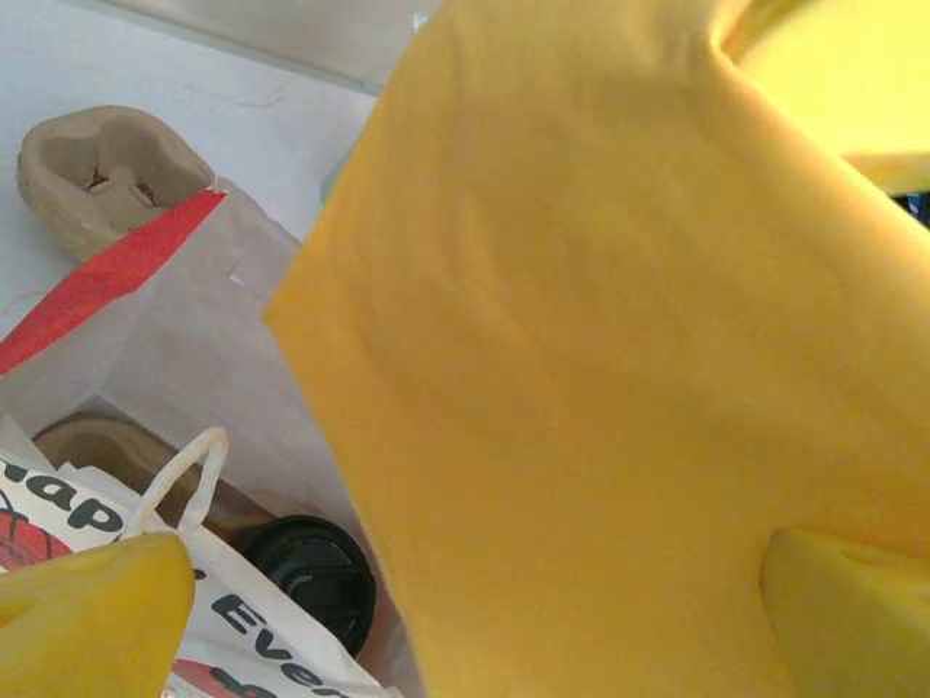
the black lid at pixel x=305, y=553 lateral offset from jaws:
8.9 cm left
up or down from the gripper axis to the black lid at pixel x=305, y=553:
down
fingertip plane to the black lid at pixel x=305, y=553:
16.0 cm
